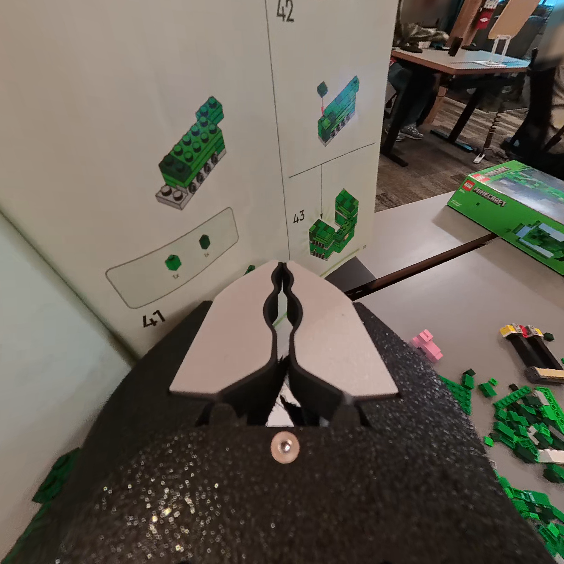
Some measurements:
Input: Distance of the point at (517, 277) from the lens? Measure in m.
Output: roughly 0.454 m
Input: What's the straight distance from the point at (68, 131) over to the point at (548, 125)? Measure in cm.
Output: roughly 240.8 cm
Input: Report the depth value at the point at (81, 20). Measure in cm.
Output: roughly 5.1 cm
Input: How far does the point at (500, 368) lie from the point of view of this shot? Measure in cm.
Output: roughly 33.6 cm
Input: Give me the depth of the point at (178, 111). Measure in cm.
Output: roughly 7.1 cm
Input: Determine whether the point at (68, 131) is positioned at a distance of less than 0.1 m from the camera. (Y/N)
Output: Y
